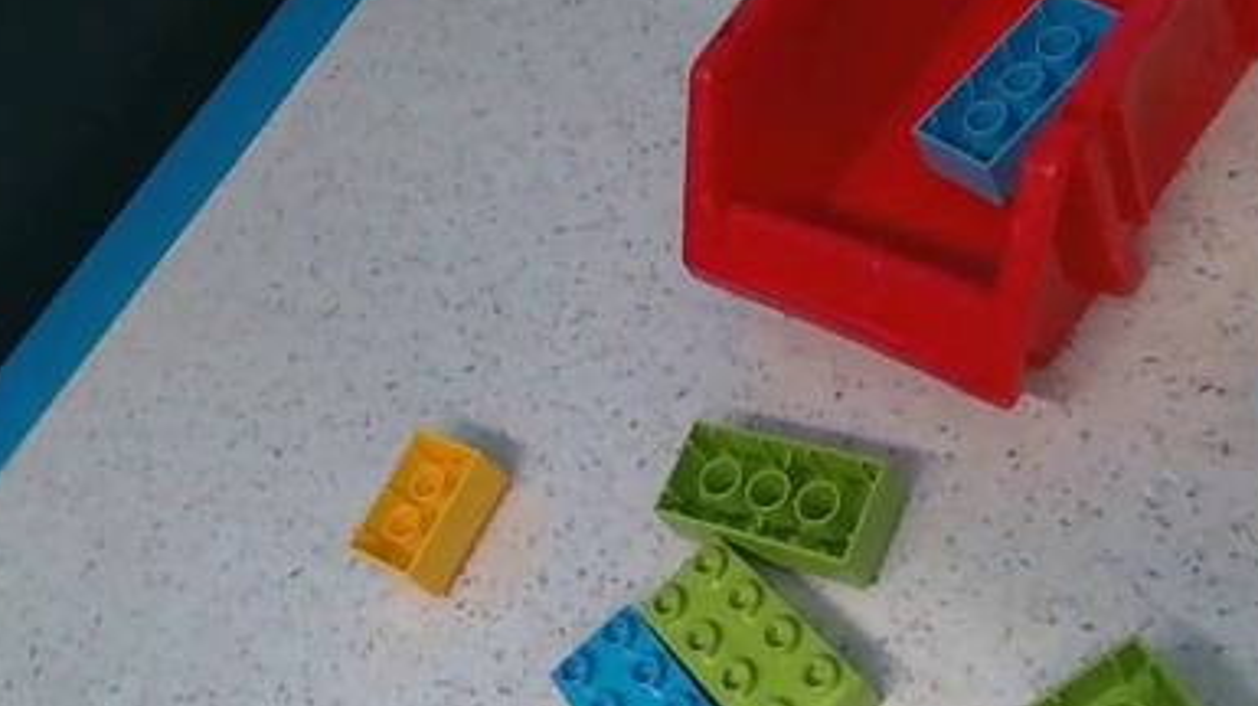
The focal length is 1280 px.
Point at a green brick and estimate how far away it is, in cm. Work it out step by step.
Location: (746, 645)
Edge pixels: (716, 701), (800, 618)
Span in pixels = √((800 - 716)² + (701 - 618)²) = 118 px
Physical span ≈ 3.1 cm
Depth = focal length · physical span / span in pixels = 1280 · 3.1 / 118 = 33.6 cm
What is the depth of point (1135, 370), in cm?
35.1
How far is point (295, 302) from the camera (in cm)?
54.6
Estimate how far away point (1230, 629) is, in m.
0.308
